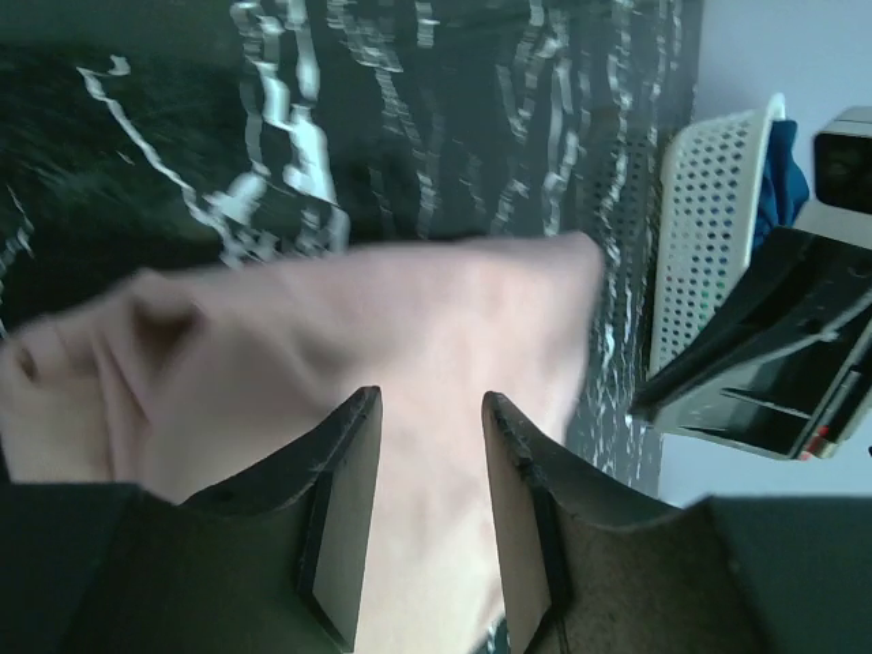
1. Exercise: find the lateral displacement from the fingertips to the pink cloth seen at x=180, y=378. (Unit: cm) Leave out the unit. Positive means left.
6.5
